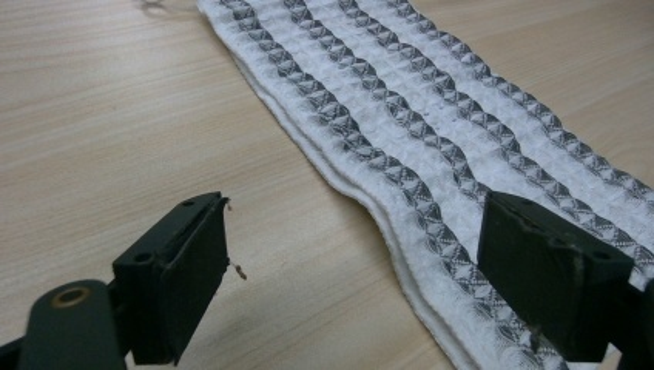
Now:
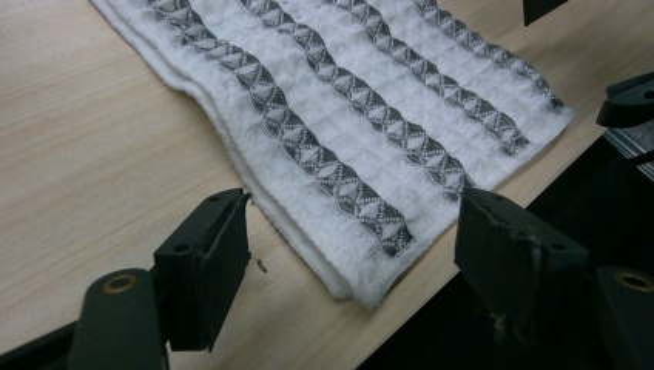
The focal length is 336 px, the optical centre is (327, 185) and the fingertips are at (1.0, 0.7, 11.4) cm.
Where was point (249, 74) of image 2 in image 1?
[411, 189]
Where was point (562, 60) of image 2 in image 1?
out of view
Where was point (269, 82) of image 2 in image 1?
[427, 197]
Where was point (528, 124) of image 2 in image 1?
out of view
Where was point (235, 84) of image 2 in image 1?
[402, 198]
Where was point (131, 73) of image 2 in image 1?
[296, 170]
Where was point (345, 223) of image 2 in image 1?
[507, 349]
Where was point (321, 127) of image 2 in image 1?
[472, 243]
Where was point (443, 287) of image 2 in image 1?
out of view
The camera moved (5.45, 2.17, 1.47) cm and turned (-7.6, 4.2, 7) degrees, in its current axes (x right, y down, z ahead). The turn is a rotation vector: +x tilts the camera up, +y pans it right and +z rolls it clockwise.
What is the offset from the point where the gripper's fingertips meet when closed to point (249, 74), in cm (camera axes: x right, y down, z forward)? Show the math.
Match in image 1: (411, 189)
Lens distortion: small
Without the rotation = (411, 189) rotated by (7.6, -4.2, -7) degrees = (383, 136)
Shift in x = 383 − 249 = 134 px
Pixels from centre = 383 − 327 = 56 px
Depth = (focal length × move right − pixels from centre × move ahead) / shift = (336 × 5.45 − 56 × 1.47) / 134 = (1831.2 − 82.32) / 134 = 1748.88 / 134 = 13.1 cm
Right of the camera = (x − centre x) × depth / focal length = (249 − 327) × 13.1 / 336 = -3.0 cm
Down from the camera = (y − centre y) × depth / focal length = (74 − 185) × 13.1 / 336 = -4.3 cm
Offset = (right, down, depth) − fingertips = (-3.0, -4.3, 13.1) − (1.0, 0.7, 11.4) = (-4.0, -5.0, 1.7) cm
Between the fingers? no
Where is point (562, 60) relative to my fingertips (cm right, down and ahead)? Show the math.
Match in image 1: out of view, so can't triangulate
Depth by eye ≈ 18.4 cm
Right of the camera = (x − centre x) × depth / focal length = (562 − 327) × 18.4 / 336 = 12.9 cm
Down from the camera = (y − centre y) × depth / focal length = (60 − 185) × 18.4 / 336 = -6.8 cm
Offset = (right, down, depth) − fingertips = (12.9, -6.8, 18.4) − (1.0, 0.7, 11.4) = (11.9, -7.5, 7.0) cm
Between the fingers? no
